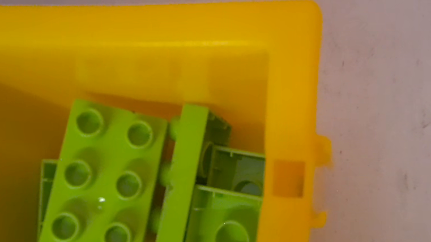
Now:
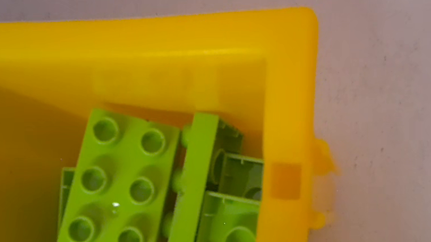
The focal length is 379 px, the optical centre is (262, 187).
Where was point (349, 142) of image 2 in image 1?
hidden
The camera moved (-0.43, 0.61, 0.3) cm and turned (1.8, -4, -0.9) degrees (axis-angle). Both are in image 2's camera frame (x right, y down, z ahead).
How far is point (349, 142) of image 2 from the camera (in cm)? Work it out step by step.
Same point in image 1: hidden, so can't triangulate
Depth by eye ≈ 15.1 cm
